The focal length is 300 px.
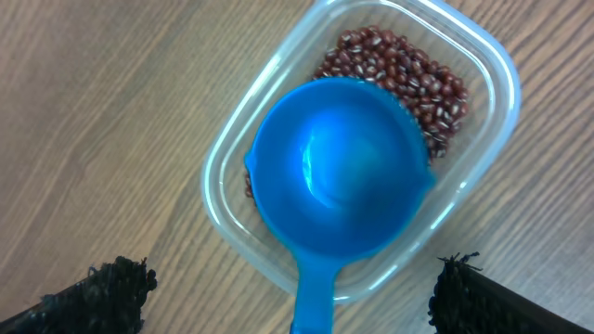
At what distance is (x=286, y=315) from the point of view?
0.757 ft

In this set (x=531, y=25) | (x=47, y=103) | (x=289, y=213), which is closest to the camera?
(x=289, y=213)

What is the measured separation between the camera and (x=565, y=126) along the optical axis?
200 mm

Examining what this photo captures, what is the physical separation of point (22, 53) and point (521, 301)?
0.376 m

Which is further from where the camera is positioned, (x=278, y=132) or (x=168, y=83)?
(x=168, y=83)

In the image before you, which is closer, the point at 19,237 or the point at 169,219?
the point at 169,219

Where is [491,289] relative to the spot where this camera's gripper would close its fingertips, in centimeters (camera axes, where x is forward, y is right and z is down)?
(-2.2, 4.8, -0.5)

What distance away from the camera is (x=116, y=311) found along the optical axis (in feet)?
0.264

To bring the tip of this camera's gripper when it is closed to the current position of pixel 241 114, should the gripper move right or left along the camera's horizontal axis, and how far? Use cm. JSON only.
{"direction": "left", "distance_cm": 2.8}

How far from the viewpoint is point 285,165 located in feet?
0.546

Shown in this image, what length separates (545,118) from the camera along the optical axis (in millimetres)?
201

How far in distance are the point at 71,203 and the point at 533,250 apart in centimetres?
36.2

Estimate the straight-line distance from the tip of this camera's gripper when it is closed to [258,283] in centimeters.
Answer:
15.3

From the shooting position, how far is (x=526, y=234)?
8.04 inches

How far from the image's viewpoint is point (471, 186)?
14.5 cm

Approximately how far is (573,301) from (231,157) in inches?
9.61

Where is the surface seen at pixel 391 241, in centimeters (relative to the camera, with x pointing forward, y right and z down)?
(14.0, 4.5, 3.6)

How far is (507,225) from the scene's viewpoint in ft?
0.677

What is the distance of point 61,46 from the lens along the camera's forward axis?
25.9cm

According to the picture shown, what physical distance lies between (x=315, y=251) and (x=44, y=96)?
27.8 centimetres

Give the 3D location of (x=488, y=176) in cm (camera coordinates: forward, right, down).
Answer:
(20.8, 13.5, 0.8)

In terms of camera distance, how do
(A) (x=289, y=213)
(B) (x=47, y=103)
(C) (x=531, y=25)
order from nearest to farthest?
(A) (x=289, y=213) → (C) (x=531, y=25) → (B) (x=47, y=103)

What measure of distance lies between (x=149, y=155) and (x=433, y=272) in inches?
9.32

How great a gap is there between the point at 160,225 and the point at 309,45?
0.184 m

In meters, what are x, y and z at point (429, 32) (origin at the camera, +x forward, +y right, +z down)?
(0.155, 0.070, -0.069)

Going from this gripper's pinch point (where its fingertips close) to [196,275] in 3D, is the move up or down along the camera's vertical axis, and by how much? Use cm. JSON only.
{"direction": "down", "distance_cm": 5.3}

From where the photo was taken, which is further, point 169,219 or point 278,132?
point 169,219
